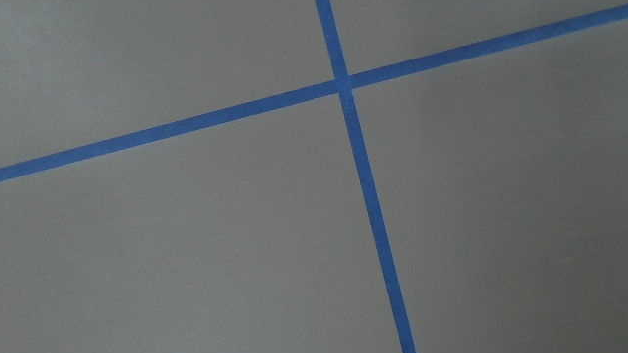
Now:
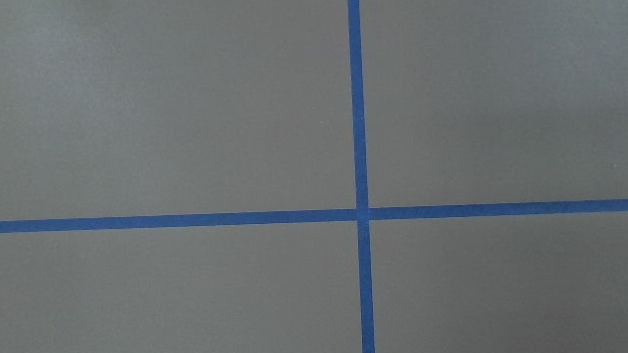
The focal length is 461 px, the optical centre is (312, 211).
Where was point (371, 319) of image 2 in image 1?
[375, 197]
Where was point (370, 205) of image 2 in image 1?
[350, 72]
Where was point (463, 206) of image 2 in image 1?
[454, 50]
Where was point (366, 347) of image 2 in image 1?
[376, 227]
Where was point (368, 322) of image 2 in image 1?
[373, 201]
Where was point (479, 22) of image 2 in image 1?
out of view
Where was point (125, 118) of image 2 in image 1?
[48, 33]
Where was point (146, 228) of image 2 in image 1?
[108, 153]
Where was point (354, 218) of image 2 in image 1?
[335, 91]
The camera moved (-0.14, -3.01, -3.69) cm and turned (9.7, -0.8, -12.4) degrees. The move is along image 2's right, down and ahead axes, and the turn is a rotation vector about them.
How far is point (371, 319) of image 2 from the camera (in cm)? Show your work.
Same point in image 1: (375, 197)
Lens distortion: small
With the camera's turn undone = (375, 197) rotated by (-9.7, 0.8, 12.4) degrees = (375, 290)
Shift in y = 290 - 319 = -29 px
Pixels from centre = 290 - 211 = 79 px
Depth = (focal length · move down - pixels from centre · move ahead) / shift = (461 · (-3.01) - 79 · (-3.69)) / (-29) = (-1387.61 - (-291.51)) / (-29) = -1096.1 / (-29) = 37.8 cm
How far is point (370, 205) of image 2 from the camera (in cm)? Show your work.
Same point in image 1: (350, 72)
Lens distortion: small
With the camera's turn undone = (350, 72) rotated by (-9.7, 0.8, 12.4) degrees = (375, 165)
Shift in y = 165 - 205 = -40 px
Pixels from centre = 165 - 211 = -46 px
Depth = (focal length · move down - pixels from centre · move ahead) / shift = (461 · (-3.01) - (-46) · (-3.69)) / (-40) = (-1387.61 - 169.74) / (-40) = -1557.35 / (-40) = 38.9 cm
